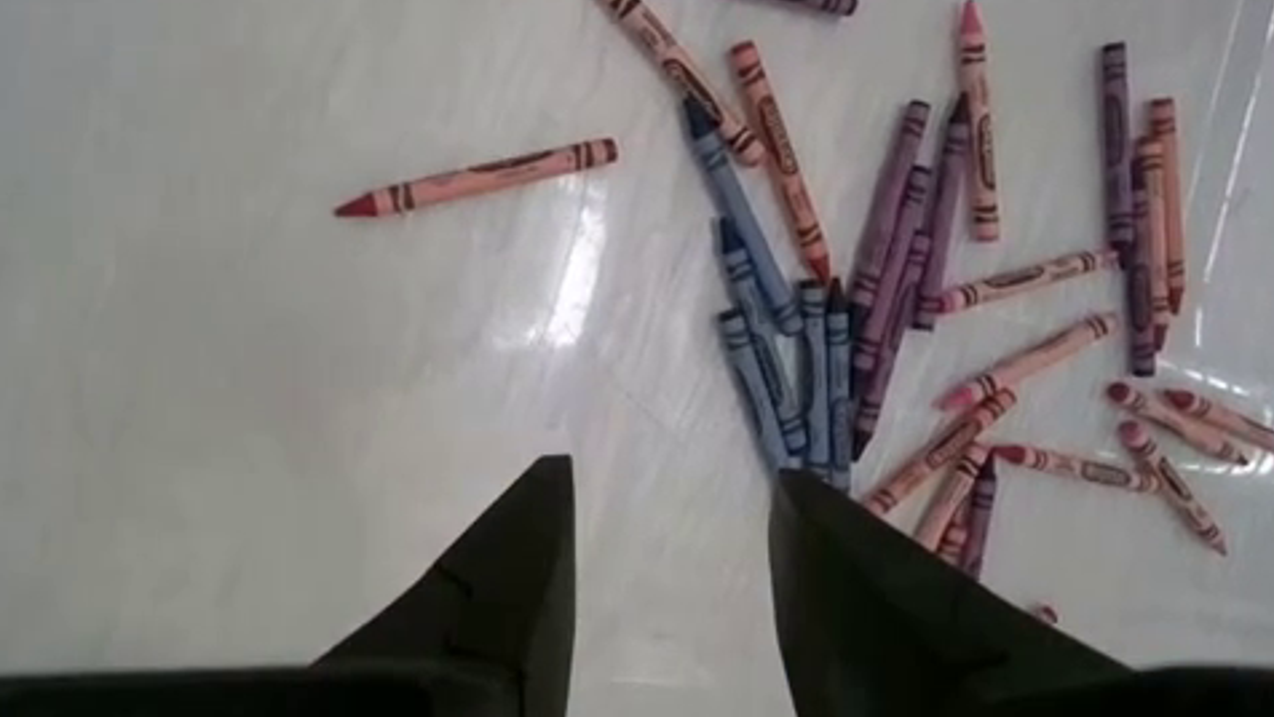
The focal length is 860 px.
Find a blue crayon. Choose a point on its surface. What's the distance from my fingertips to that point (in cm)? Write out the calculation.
Where the fingertips would meet: at (676, 507), depth ~ 10.9 cm
Blue crayon: at (702, 129), depth ~ 29.8 cm
Ahead = object depth - fingertip depth = 29.8 - 10.9 = 18.9 cm
Right of the fingertips ~ 2.7 cm
Down from the fingertips ~ -9.8 cm
Straight-line distance = sqrt(ahead**2 + right**2 + down**2) = sqrt(18.9**2 + 2.7**2 + (-9.8)**2) = 21.5 cm
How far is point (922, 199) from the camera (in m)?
0.33
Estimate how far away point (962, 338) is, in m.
0.34
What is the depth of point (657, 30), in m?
0.29
